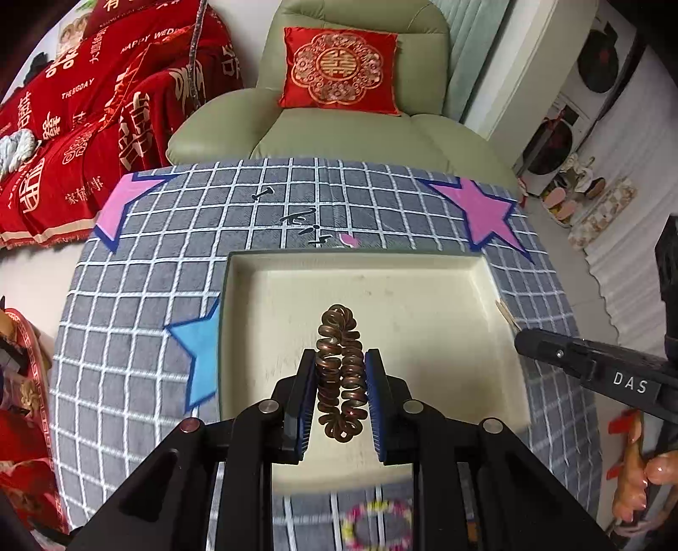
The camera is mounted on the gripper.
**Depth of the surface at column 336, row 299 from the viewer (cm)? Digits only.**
25.8

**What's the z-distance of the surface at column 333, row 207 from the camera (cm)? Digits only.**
32.4

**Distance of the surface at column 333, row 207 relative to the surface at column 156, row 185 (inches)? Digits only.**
11.0

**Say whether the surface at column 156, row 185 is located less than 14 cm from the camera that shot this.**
no

